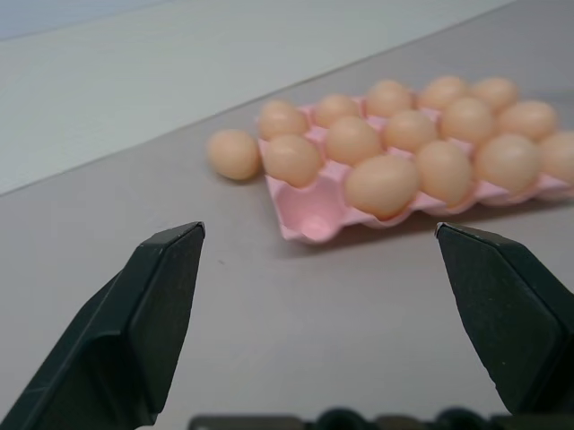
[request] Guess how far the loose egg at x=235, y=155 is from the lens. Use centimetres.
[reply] Somewhere near 26.6 centimetres.
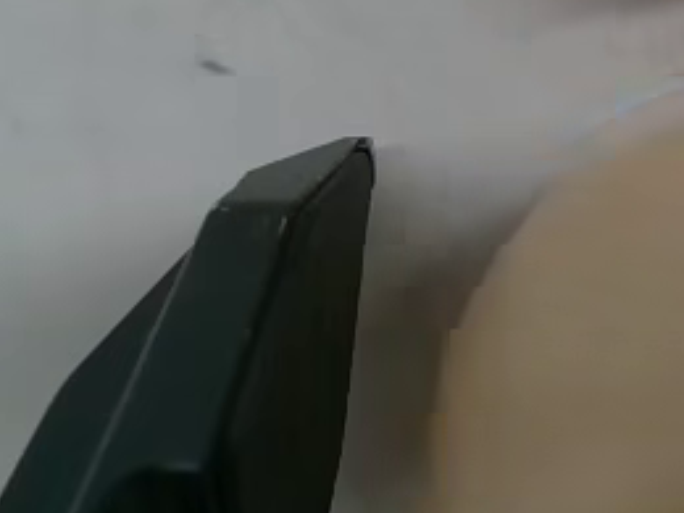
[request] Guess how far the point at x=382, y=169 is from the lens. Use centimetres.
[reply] Somewhere near 10.4 centimetres.
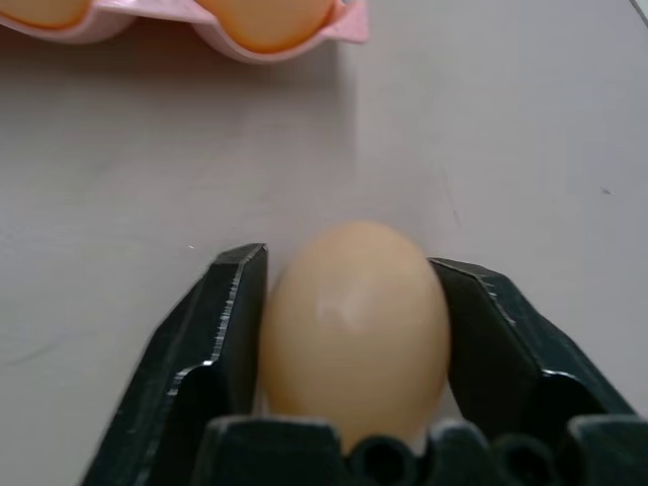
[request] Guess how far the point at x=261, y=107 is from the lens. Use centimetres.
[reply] Somewhere near 11.6 centimetres.
